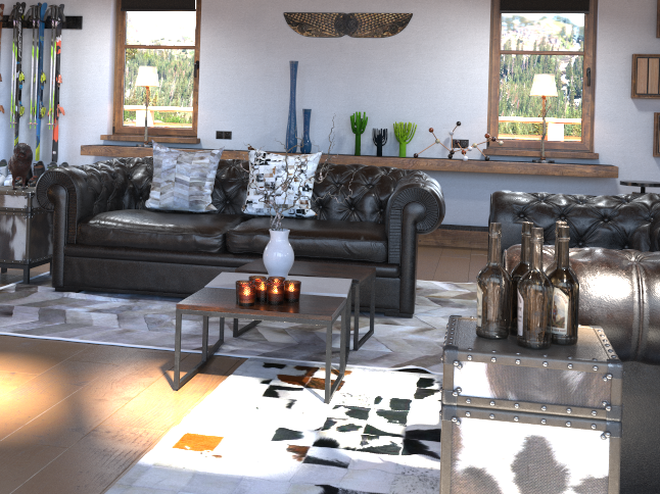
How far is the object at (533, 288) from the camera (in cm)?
219.5
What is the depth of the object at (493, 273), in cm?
227.9
